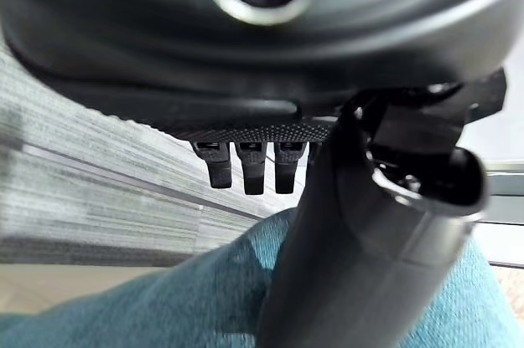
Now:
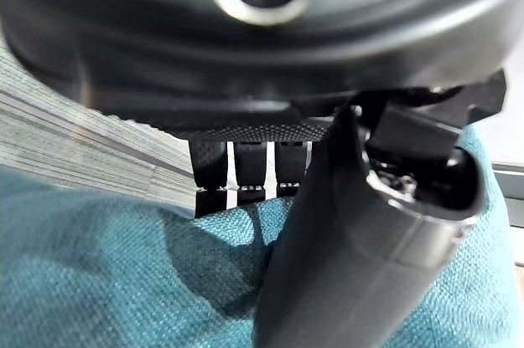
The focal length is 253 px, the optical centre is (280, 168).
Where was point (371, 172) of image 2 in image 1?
moved
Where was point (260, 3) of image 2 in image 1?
on the gripper
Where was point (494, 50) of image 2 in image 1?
on the gripper
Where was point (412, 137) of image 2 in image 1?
on the gripper
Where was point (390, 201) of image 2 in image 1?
moved
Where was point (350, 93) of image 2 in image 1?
on the gripper
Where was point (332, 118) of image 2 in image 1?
on the gripper
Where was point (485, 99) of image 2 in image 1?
on the gripper
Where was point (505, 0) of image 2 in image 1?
on the gripper
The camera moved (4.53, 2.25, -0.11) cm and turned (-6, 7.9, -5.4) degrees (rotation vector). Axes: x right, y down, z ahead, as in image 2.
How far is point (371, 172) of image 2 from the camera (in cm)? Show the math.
Match in image 1: it moved, so can't triangulate
Depth ≈ 6.5 cm
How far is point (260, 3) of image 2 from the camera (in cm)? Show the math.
Match in image 1: it moves with the camera, so can't triangulate
Depth ≈ 4.8 cm
